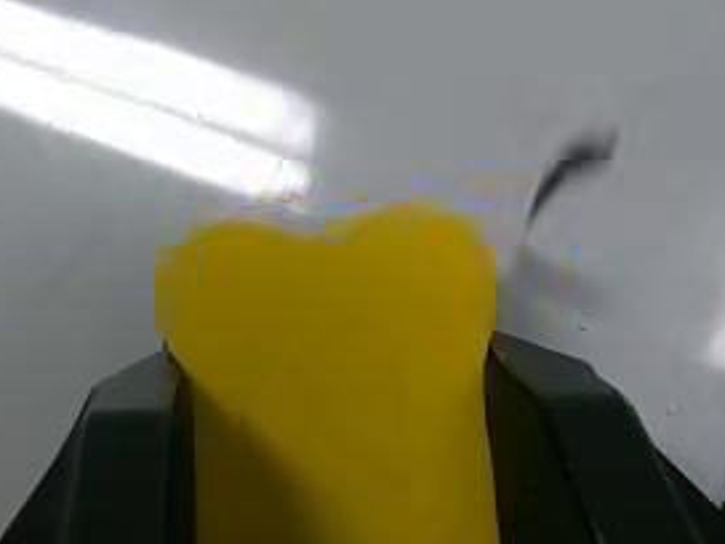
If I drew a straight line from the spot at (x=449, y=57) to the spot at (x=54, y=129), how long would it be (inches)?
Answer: 1.9 inches
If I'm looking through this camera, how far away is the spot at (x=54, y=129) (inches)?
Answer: 5.0 inches
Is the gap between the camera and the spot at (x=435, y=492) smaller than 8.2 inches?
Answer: yes
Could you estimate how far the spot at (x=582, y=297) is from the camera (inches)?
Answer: 4.6 inches
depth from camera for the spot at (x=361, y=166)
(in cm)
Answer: 12.1 centimeters
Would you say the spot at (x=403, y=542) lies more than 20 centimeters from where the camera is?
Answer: no
